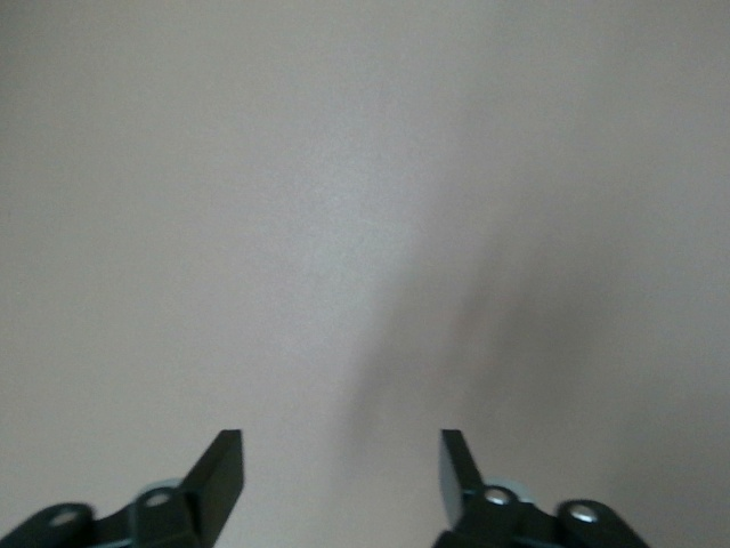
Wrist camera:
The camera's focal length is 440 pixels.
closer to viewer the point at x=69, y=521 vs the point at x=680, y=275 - The point at x=69, y=521
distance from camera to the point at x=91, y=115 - 30cm
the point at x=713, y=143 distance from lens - 27cm
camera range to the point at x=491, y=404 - 29cm
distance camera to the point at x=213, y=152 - 30cm
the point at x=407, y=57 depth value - 28cm
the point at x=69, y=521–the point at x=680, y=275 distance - 32cm
